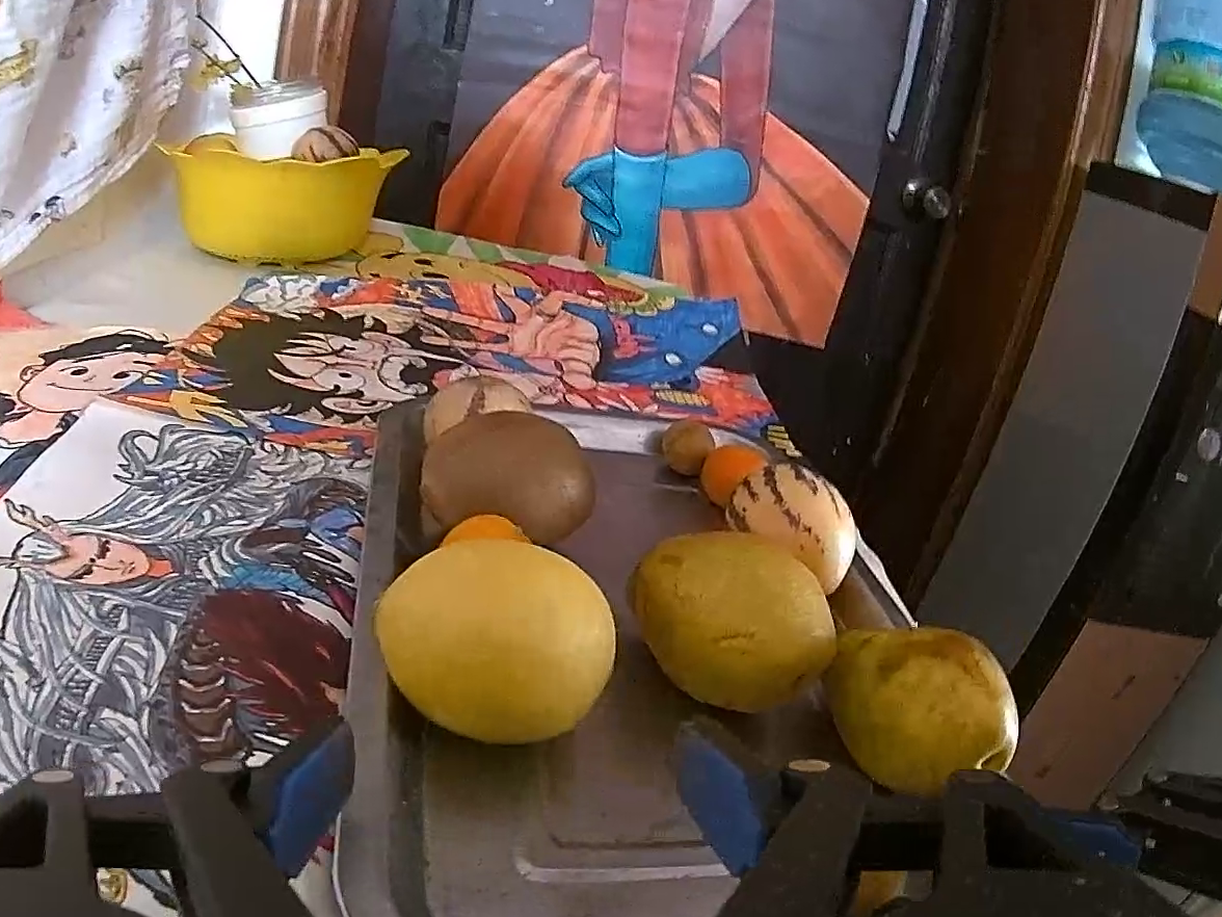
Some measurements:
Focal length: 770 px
Q: With two side-by-side cameras at this spot, which would have the smaller pixel offset between views: the smooth round yellow fruit at <499, 635> or the striped pale melon at <788, 503>?
A: the striped pale melon
Q: Which way, left or right in the camera view, would the smooth round yellow fruit at <499, 635> need to slide to close the horizontal gap with the striped pale melon at <788, 503>?
A: right
Q: Suppose the striped pale melon at <788, 503> and the smooth round yellow fruit at <499, 635> trade spots. Would the striped pale melon at <788, 503> then be the one farther right in the image?
A: no
